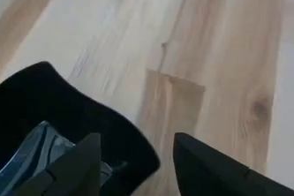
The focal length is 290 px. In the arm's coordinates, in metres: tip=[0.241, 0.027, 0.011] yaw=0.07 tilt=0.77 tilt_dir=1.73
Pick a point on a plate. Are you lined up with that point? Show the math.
Plate: at (28, 95)
Where the gripper would land if lowered vertically: (139, 173)
Offset right in the picture ≈ -0.066 m
Offset up in the picture ≈ 0.045 m
Picture right, in the arm's axes = (cos(yaw), sin(yaw)) = (cos(0.07), sin(0.07)) = (0.998, 0.070)
Picture up, in the arm's axes = (-sin(yaw), cos(yaw)) = (-0.070, 0.998)
Move = offset right × picture right + offset up × picture up = -0.066 × (0.998, 0.070) + 0.045 × (-0.070, 0.998) = (-0.069, 0.040) m
New position = tip + move = (0.241, 0.027) + (-0.069, 0.040) = (0.172, 0.067) m
Distance to move = √((-0.069)² + 0.040²) = 0.080 m
Lined up (within 0.02 m)? 0.080 ≥ 0.02, so no
